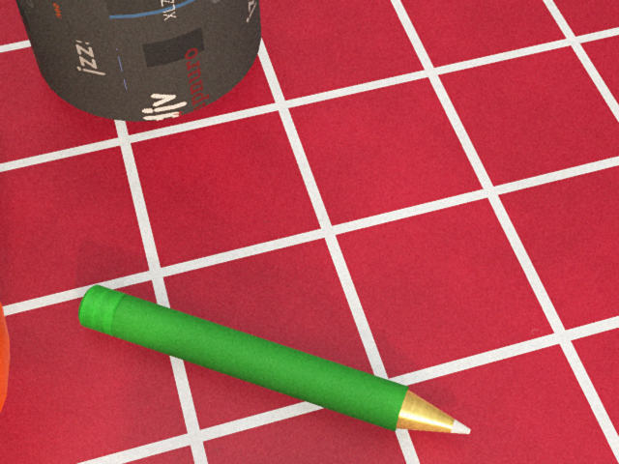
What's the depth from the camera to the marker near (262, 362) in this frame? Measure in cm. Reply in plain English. Looks like 24.4 cm.
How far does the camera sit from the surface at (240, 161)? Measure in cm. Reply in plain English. Approximately 29.6 cm.
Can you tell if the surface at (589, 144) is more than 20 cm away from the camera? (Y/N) Y
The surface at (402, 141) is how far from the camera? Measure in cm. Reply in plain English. Maybe 30.0 cm.
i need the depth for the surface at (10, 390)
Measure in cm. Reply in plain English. 25.3 cm from the camera.
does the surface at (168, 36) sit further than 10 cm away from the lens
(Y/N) Y
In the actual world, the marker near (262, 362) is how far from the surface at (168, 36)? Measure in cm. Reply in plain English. The distance is about 9.7 cm.
